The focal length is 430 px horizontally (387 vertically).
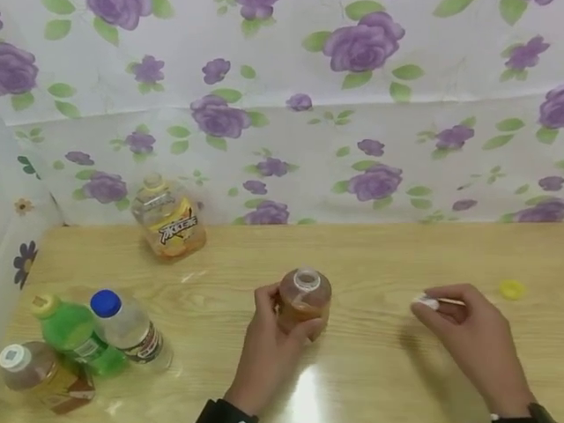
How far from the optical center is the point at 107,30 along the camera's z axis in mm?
496

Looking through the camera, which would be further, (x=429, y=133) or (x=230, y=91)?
(x=429, y=133)

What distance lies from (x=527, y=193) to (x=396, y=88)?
0.326 metres

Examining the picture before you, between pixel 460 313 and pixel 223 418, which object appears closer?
pixel 223 418

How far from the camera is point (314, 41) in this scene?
51.6cm

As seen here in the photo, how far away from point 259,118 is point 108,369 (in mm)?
466

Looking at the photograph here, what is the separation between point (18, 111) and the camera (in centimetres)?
55.6

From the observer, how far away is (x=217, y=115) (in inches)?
23.73

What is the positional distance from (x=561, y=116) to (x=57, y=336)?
0.718 metres

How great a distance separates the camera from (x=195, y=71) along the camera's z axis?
1.779 ft

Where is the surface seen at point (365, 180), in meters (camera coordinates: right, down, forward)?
(0.131, -0.055, 0.717)

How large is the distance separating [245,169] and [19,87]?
0.351 m

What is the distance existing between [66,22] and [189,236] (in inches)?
15.29

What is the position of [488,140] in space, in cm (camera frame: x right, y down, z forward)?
(28.2, -11.0, 64.5)

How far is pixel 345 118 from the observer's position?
0.615 metres

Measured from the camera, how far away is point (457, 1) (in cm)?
47.9

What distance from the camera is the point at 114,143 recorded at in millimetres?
632

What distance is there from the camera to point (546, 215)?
798 mm

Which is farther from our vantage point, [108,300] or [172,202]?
[172,202]

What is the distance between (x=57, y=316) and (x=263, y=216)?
1.286 ft

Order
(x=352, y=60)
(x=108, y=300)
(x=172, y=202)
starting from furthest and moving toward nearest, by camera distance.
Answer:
1. (x=172, y=202)
2. (x=352, y=60)
3. (x=108, y=300)

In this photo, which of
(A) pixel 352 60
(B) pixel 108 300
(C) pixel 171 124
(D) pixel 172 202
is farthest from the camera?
(D) pixel 172 202

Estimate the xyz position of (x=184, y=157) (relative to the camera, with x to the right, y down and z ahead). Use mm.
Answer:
(-155, -95, 668)
